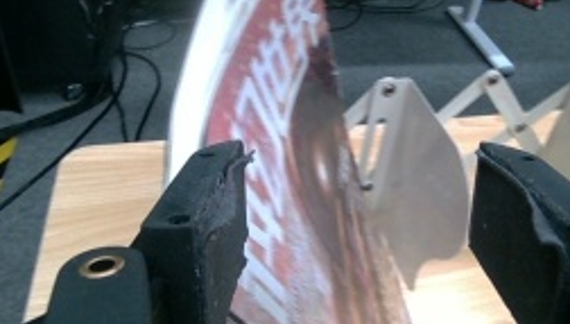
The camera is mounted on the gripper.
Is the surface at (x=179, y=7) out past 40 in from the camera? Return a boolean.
True
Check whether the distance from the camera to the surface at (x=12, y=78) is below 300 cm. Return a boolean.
True
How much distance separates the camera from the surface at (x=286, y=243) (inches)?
Approx. 6.9 in
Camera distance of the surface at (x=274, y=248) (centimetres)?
Approx. 16.5 cm
